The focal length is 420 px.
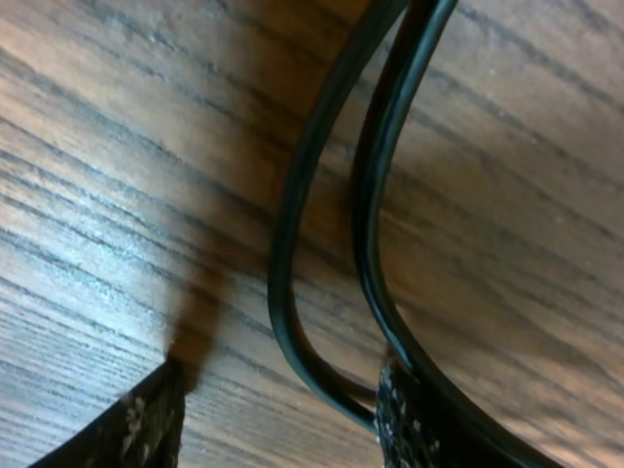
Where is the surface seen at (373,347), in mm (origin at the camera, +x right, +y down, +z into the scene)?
(13, 25, 94)

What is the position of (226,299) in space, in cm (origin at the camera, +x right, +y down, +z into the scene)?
(-1.7, 1.3, 8.5)

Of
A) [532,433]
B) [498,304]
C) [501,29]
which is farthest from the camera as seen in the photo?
[532,433]

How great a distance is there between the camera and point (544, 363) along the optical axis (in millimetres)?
99

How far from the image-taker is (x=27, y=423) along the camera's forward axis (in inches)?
3.95

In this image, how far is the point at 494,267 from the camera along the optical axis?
0.278 ft

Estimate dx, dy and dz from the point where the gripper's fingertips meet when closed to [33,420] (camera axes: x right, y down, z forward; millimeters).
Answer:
(-62, 13, 5)

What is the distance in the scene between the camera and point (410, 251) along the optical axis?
8.2 cm

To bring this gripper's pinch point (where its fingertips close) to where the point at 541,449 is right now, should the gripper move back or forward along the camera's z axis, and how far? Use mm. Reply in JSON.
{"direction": "forward", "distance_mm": 20}

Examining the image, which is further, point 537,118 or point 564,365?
point 564,365

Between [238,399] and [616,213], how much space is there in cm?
8.7

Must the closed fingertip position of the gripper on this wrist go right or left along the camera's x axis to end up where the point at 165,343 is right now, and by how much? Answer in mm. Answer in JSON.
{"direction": "left", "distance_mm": 25}

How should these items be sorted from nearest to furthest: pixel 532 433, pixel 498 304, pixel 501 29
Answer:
pixel 501 29 → pixel 498 304 → pixel 532 433

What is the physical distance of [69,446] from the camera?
0.056 m

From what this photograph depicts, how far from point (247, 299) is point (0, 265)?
48mm

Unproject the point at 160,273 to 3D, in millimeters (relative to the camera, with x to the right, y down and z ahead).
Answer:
(-30, 8, 81)

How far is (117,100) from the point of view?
64 millimetres

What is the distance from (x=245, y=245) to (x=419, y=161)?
0.034 m

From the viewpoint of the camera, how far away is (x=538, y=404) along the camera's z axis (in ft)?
0.348

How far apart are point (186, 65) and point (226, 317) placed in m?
0.049

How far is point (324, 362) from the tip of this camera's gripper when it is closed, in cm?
1.1

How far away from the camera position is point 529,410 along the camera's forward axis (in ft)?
0.351

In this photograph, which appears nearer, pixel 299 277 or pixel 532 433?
pixel 299 277

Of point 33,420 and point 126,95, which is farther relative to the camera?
point 33,420

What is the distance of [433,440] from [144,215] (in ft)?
0.197

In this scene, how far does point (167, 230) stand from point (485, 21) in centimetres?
6.2

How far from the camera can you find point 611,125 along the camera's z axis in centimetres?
7.2
